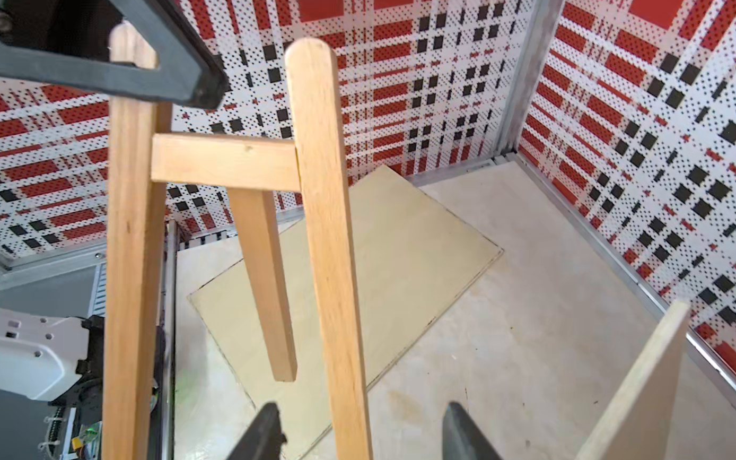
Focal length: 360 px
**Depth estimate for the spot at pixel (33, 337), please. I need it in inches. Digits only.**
13.0

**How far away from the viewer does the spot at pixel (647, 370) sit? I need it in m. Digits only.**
0.192

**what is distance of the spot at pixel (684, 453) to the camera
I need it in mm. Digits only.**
451

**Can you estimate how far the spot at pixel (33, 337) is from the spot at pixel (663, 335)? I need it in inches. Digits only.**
19.7

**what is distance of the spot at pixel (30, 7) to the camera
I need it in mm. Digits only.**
120

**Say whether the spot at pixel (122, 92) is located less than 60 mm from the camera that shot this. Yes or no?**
no

